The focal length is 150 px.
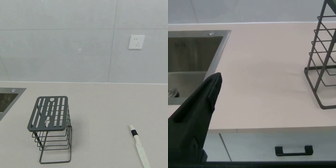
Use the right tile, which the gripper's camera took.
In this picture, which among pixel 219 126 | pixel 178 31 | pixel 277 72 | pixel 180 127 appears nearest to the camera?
pixel 180 127

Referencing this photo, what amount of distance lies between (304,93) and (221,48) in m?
0.35

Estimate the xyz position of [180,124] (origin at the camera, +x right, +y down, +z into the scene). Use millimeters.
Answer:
(-35, 20, 79)

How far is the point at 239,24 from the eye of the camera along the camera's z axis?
73.3cm

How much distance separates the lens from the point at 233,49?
0.56 m

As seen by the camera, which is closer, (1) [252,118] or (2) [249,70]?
(1) [252,118]

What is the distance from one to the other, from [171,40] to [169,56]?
0.08 meters

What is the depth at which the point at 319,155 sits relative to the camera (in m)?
0.43

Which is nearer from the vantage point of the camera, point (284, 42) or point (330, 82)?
point (330, 82)

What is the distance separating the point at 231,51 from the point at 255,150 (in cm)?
34.0

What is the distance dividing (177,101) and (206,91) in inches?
12.91

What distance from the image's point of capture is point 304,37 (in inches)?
23.83

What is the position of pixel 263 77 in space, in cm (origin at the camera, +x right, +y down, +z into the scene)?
(3.5, -1.9, 43.6)

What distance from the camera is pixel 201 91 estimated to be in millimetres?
104

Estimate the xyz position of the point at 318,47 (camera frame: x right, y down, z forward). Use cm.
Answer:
(24.8, -13.6, 54.8)

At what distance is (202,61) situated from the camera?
0.71 metres

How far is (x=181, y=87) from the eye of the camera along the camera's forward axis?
67.7 centimetres

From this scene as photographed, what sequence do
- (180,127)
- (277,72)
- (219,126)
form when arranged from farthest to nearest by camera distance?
(277,72) → (219,126) → (180,127)

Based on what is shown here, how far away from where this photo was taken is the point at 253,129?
31.8cm

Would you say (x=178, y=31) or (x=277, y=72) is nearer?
(x=277, y=72)

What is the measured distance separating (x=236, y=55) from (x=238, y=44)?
0.275 feet

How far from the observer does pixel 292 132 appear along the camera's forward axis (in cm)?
31.4

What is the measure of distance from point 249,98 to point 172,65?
511 millimetres
